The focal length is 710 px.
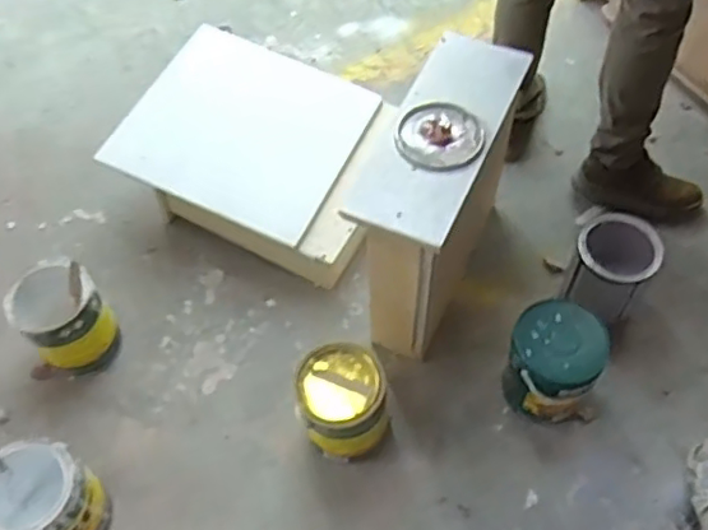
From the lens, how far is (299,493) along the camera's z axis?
54.56 inches

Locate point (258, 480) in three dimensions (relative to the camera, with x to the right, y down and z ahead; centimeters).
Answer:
(-18.9, 42.7, 140.8)

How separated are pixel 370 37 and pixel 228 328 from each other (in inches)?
39.30

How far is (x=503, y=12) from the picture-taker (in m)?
1.50

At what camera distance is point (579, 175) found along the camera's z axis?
1732 millimetres

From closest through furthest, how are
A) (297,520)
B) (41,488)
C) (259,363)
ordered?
(41,488)
(297,520)
(259,363)

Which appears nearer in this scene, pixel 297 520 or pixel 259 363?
pixel 297 520

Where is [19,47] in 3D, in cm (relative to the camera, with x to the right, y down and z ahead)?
(-96.1, -62.5, 206.7)

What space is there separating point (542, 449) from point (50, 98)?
1559 millimetres

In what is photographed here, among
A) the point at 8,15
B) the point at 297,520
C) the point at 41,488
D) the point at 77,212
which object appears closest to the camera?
the point at 41,488

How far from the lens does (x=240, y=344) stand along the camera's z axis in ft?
5.13

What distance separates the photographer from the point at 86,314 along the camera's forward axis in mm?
1415

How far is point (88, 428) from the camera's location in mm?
1479

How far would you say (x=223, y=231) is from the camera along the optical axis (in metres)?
1.66

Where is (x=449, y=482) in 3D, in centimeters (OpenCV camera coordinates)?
(19.0, 43.1, 140.8)

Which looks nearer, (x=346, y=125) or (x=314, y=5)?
(x=346, y=125)

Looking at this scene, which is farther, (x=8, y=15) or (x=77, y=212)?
(x=8, y=15)

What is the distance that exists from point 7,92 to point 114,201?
50.3 cm

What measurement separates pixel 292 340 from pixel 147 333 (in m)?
0.33

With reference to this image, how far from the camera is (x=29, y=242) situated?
1.76m

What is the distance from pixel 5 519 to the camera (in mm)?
1206

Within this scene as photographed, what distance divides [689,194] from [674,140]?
7.34 inches

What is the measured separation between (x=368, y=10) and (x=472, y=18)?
315 mm
